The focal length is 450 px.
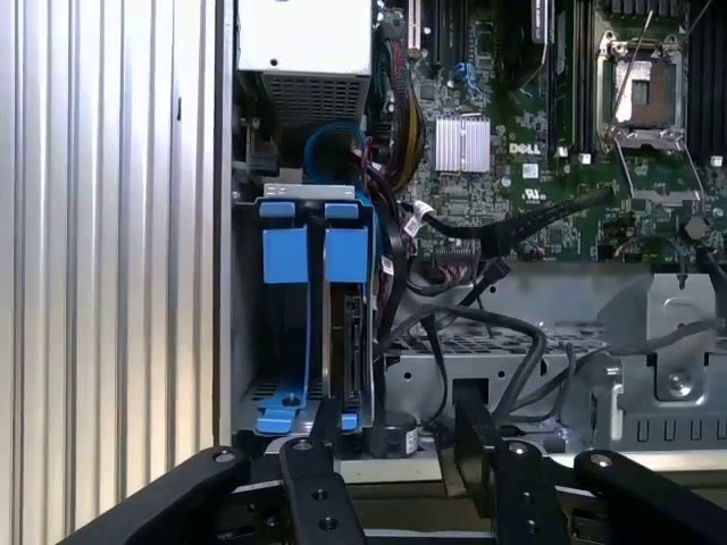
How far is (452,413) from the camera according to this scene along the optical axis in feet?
0.91

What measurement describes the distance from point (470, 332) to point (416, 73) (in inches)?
8.33

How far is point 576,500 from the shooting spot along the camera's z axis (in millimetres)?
100

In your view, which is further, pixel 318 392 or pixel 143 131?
pixel 143 131

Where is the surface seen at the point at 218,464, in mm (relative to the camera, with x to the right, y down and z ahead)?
(-33, 42, 100)

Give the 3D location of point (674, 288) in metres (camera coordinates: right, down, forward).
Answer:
(0.204, 0.008, 0.292)

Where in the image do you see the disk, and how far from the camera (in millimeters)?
(350,342), 226 millimeters

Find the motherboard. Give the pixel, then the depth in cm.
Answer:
[636,102], 36.8 cm

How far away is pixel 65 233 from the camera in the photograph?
354 millimetres

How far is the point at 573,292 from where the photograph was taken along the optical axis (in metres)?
0.38

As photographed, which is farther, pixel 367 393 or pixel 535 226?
pixel 535 226

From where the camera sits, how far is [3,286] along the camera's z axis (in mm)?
351

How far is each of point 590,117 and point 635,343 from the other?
0.18m

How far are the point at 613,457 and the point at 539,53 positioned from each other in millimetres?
272

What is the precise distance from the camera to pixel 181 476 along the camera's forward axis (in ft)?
0.31

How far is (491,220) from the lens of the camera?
0.36 m

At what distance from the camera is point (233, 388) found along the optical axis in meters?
0.22

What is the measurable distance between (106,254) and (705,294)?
0.44 metres

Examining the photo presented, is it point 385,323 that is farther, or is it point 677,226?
point 677,226
